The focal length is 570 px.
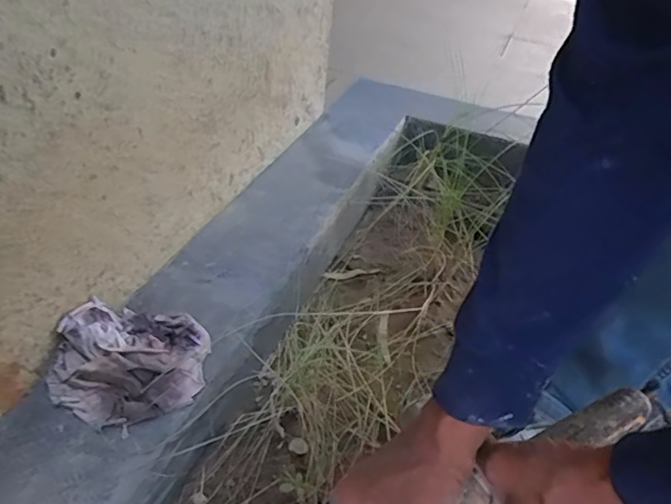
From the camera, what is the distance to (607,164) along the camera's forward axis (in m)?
0.29

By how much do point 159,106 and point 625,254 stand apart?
19.42 inches

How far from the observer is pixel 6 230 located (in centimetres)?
47.0

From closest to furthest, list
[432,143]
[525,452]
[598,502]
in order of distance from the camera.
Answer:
[598,502] → [525,452] → [432,143]

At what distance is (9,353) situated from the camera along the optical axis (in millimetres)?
514

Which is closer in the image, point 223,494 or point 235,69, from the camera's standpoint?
point 223,494

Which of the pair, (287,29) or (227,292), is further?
(287,29)

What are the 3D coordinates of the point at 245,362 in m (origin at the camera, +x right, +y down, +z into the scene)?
(-0.105, 0.129, 0.665)

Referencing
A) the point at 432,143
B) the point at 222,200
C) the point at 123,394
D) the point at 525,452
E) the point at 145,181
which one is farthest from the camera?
the point at 432,143

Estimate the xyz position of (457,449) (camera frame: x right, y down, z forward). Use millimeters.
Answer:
(77, 124, 359)

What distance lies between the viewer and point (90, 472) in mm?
493

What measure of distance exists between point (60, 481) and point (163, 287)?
25.8 centimetres

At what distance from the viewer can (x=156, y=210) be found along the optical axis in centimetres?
67.9

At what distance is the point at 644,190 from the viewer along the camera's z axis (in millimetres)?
299

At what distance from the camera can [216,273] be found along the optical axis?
722 millimetres

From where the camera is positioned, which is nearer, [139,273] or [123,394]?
[123,394]

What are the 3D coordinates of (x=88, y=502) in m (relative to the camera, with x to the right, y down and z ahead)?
(-0.204, 0.207, 0.471)

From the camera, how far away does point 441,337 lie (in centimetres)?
81.7

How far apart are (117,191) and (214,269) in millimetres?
177

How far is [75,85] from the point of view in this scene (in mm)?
497

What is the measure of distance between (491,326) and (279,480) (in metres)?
0.36

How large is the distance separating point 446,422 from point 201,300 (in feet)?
1.31

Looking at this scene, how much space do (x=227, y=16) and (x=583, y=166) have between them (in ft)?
1.75
